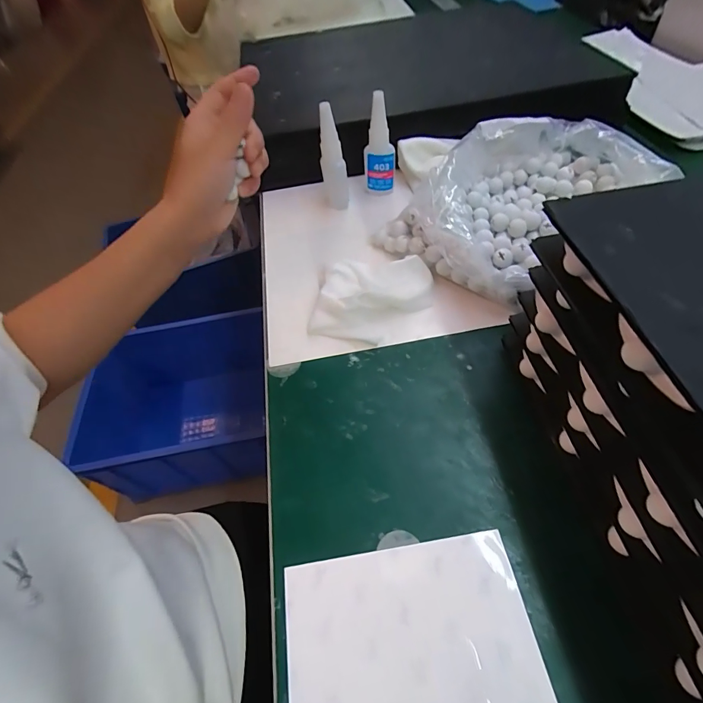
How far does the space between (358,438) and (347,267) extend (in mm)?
157

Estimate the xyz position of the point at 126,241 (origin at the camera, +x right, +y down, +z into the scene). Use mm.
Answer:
(-187, -92, 316)

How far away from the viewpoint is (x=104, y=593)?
24.3 cm

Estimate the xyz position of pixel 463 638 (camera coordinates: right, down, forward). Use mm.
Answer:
(62, 158, 213)

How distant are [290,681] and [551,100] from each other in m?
0.616

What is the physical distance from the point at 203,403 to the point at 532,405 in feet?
3.861

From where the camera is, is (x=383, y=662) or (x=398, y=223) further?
(x=398, y=223)

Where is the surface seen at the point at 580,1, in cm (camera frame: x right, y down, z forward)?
(50.7, -77.6, 82.2)

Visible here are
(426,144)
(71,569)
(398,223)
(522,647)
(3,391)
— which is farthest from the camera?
(426,144)

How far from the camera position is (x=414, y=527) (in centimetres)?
24.6

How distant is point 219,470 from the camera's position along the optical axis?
95.0 cm

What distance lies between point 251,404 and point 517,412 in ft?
3.700

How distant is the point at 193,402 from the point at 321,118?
1087 millimetres

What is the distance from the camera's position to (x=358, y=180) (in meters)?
0.491

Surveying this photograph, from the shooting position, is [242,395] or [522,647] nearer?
[522,647]

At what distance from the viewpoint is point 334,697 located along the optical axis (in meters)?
0.204

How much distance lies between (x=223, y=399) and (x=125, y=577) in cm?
105.0

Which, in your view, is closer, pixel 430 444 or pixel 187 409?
pixel 430 444

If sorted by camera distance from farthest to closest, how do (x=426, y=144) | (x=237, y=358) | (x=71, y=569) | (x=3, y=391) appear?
1. (x=237, y=358)
2. (x=426, y=144)
3. (x=3, y=391)
4. (x=71, y=569)

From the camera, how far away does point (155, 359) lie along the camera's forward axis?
3.803 feet

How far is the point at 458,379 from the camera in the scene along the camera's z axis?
30.6cm

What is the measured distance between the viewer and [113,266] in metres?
0.328

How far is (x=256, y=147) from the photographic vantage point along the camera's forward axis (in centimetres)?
32.0
